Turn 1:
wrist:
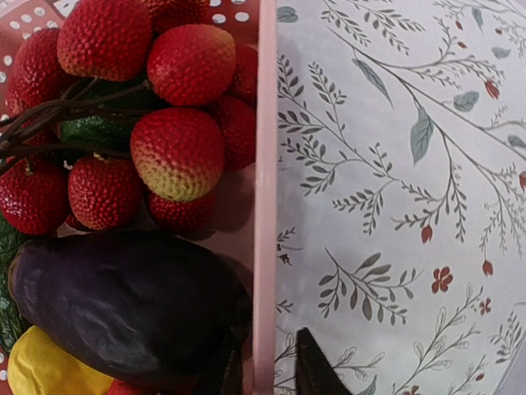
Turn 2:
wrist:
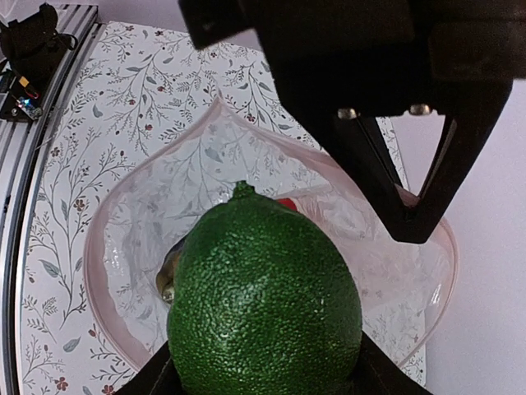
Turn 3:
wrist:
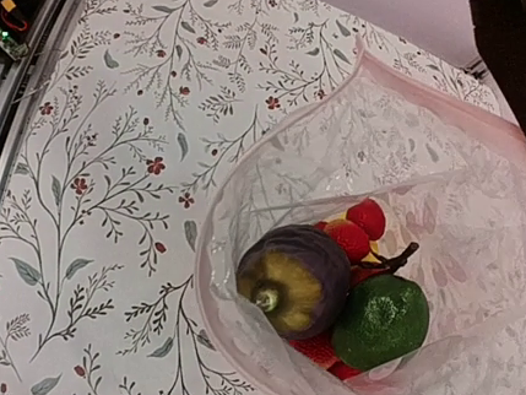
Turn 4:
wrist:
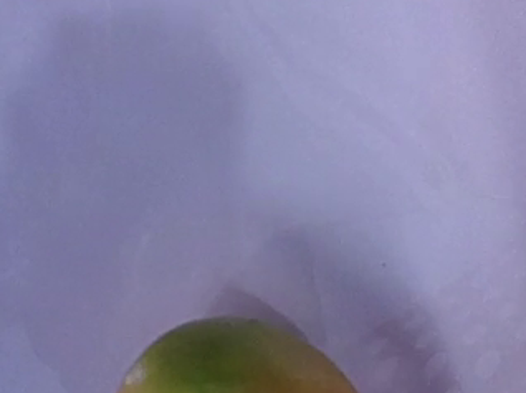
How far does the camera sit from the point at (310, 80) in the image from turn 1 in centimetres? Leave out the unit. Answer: 16.5
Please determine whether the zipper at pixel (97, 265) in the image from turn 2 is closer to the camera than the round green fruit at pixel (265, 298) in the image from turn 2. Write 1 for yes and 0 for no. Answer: 0
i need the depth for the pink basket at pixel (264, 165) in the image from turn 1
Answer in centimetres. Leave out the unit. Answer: 7.2
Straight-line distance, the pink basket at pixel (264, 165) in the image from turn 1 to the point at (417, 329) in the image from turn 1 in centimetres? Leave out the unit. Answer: 14.5
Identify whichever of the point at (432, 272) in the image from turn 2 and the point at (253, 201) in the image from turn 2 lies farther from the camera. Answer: point at (432, 272) in the image from turn 2
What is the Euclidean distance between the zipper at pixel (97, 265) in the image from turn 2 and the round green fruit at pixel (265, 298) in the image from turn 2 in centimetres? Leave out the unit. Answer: 32.5
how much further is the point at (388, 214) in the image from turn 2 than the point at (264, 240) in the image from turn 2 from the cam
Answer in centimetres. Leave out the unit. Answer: 2.8
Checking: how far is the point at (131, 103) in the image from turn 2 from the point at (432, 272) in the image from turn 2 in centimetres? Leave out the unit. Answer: 66.0
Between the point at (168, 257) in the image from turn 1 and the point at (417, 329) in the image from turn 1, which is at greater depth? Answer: point at (417, 329) in the image from turn 1
